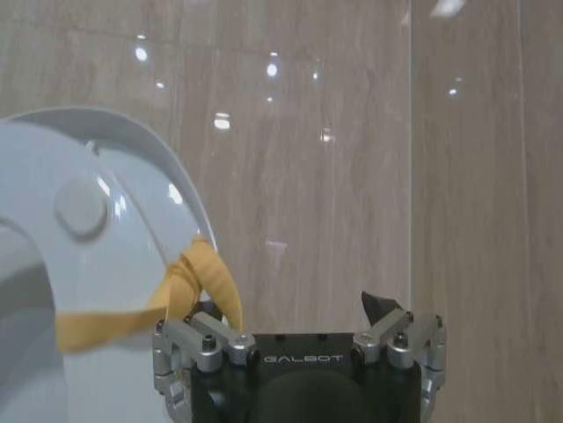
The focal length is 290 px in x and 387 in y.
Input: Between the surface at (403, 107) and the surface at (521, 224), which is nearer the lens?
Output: The surface at (521, 224) is nearer the lens.
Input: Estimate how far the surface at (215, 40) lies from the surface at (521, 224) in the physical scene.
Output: Straight line: 56.4 centimeters.
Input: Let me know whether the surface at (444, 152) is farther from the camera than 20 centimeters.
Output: Yep
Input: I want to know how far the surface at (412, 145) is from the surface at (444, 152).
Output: 9.7 centimeters or so.
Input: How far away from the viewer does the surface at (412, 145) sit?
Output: Close to 58.7 centimeters.
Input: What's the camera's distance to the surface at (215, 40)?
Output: The surface at (215, 40) sits about 58.2 centimeters away.
